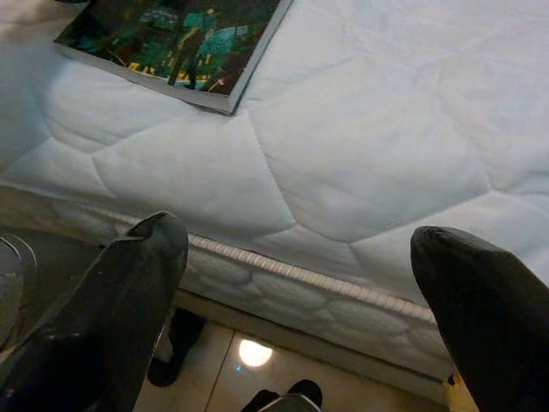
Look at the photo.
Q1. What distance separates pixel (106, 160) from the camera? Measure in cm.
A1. Somewhere near 24.1 centimetres.

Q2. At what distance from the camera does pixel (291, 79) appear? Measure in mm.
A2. Roughly 224 millimetres from the viewpoint.

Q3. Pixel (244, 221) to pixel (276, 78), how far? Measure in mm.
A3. About 96 millimetres.

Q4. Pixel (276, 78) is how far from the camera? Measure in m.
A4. Depth: 0.225 metres.

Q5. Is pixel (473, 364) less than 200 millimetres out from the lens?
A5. yes

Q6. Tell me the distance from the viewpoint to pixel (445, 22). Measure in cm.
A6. Close to 23.2 centimetres.

